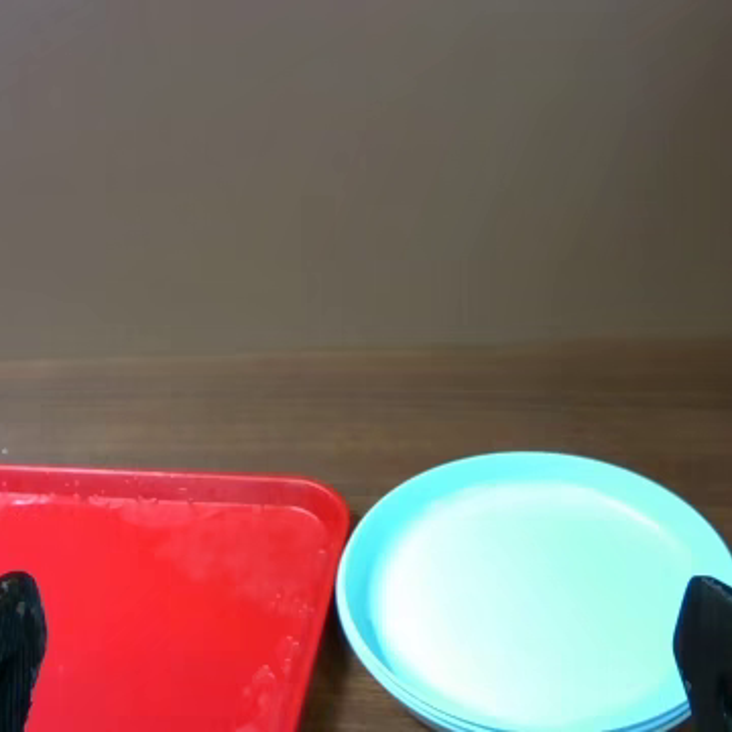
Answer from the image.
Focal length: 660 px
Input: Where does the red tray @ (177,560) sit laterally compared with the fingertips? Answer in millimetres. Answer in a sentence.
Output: In the left-right direction, the red tray @ (177,560) is displaced from the claw by 107 millimetres left.
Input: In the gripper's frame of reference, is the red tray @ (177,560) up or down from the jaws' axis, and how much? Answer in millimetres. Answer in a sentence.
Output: The up/down offset of the red tray @ (177,560) from the tool axis, in gripper coordinates, is 189 millimetres down.
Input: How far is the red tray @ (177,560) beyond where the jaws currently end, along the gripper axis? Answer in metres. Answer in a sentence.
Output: To be level with the red tray @ (177,560), the gripper must still advance 0.226 metres.
